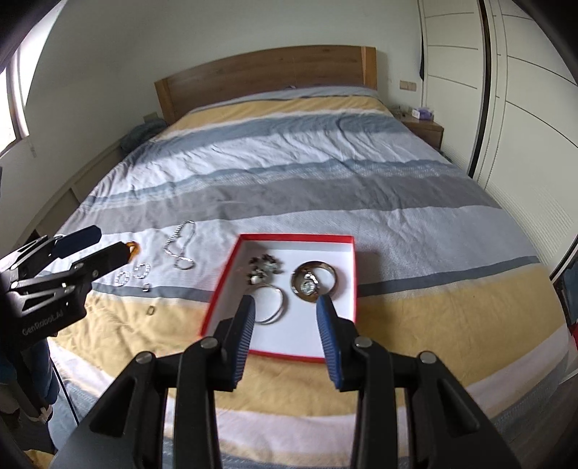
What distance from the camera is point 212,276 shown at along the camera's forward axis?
15.00 inches

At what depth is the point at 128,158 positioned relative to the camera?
3.323 ft

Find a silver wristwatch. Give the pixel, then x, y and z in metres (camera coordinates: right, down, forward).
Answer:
[307,287], at (0.033, 0.069, 0.340)

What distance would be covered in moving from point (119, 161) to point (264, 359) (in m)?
2.150

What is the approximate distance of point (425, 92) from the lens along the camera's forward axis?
4.381 ft

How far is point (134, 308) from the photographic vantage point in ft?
1.123

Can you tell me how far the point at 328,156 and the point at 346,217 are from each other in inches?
12.75

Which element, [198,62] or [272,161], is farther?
[198,62]

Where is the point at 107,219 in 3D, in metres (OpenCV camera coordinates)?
(-0.634, -0.083, 0.594)

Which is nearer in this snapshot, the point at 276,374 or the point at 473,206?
the point at 276,374

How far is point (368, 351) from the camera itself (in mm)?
71

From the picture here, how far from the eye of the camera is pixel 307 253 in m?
0.393

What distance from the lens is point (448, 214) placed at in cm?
41.4

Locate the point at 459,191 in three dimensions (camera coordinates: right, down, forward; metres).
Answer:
(0.484, -0.143, 0.469)

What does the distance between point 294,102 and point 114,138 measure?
1.620 metres

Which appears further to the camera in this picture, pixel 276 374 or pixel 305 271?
pixel 305 271

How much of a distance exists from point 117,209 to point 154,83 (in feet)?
5.134

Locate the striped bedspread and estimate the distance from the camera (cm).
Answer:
(289,173), 60.7 cm

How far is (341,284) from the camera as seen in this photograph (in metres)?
0.339
